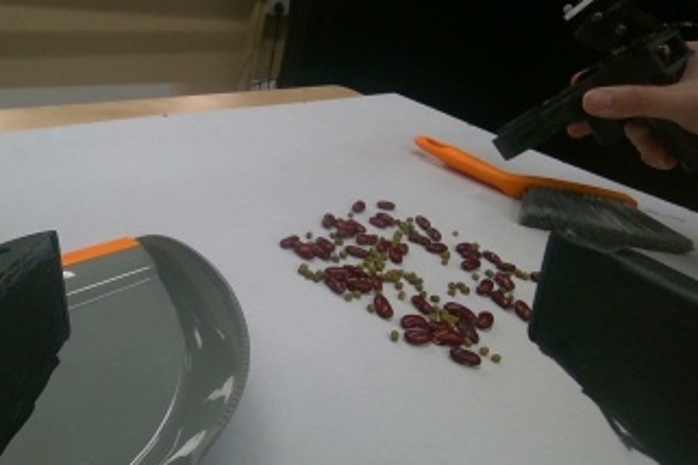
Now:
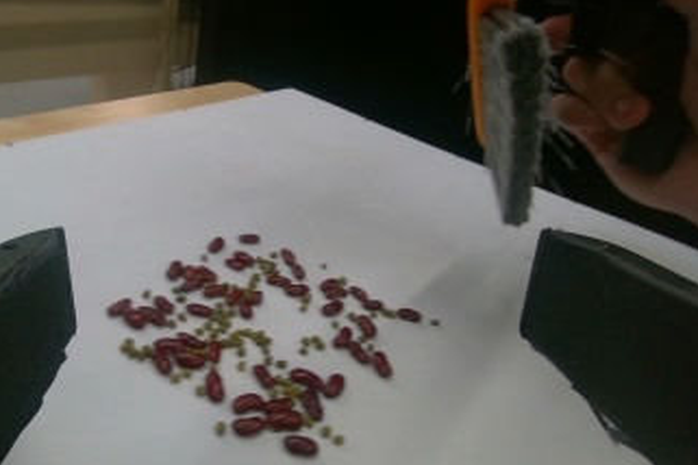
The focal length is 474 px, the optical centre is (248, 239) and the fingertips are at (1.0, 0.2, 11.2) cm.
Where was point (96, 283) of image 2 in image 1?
[264, 223]
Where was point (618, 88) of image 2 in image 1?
out of view
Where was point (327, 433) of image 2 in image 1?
[485, 352]
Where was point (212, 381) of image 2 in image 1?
[379, 302]
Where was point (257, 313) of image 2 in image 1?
[406, 261]
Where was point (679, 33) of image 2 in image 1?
out of view
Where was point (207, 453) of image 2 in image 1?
[385, 352]
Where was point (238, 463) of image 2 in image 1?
[413, 363]
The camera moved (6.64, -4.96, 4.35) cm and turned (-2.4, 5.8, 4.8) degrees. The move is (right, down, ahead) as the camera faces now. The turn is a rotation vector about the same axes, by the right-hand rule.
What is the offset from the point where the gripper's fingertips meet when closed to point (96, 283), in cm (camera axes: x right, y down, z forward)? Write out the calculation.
Match in image 1: (264, 223)
Lens distortion: small
Without the rotation = (264, 223) rotated by (2.4, -5.8, -4.8) degrees = (214, 204)
Shift in x = 214 − 96 = 118 px
Pixels from centre = 214 − 248 = -34 px
Depth = (focal length × move right − pixels from centre × move ahead) ÷ shift = (474 × 6.64 − (-34) × 4.35) ÷ 118 = (3147.36 − (-147.9)) ÷ 118 = 3295.26 ÷ 118 = 27.9 cm
Right of the camera = (x − centre x) × depth ÷ focal length = (96 − 248) × 27.9 ÷ 474 = -8.9 cm
Down from the camera = (y − centre y) × depth ÷ focal length = (283 − 239) × 27.9 ÷ 474 = 2.6 cm
From the fingertips = (right, down, depth) − fingertips = (-8.9, 2.6, 27.9) − (1.0, 0.2, 11.2) = (-9.9, 2.4, 16.7) cm
Is that point where the fingertips would close? no
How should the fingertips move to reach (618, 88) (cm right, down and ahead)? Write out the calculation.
Match in image 1: out of view, so can't triangulate
Depth ≈ 24.3 cm
Right of the camera ≈ 19.2 cm
Down from the camera ≈ -7.9 cm
From the fingertips = (right, down, depth) − fingertips = (19.2, -7.9, 24.3) − (1.0, 0.2, 11.2) = (18.2, -8.1, 13.1) cm
Is that point where the fingertips would close? no
